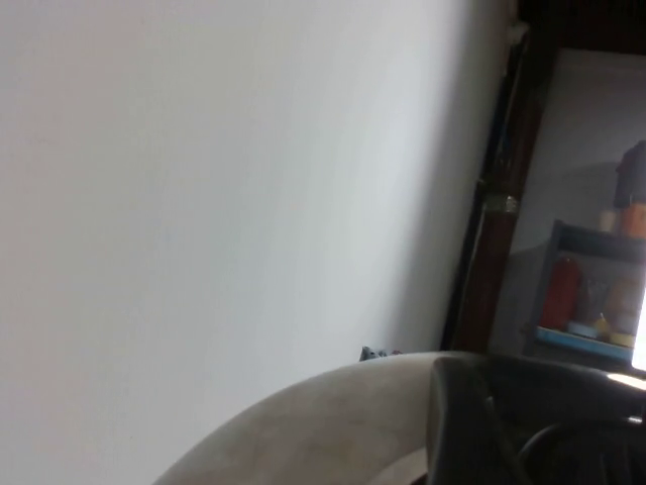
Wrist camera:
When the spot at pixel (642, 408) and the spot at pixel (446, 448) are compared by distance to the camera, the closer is the spot at pixel (446, 448).
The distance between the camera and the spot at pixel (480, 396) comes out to 9.4 cm.
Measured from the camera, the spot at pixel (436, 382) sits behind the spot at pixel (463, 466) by 2.6 cm.
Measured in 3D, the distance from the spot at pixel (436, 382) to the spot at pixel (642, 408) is 4.1 cm.
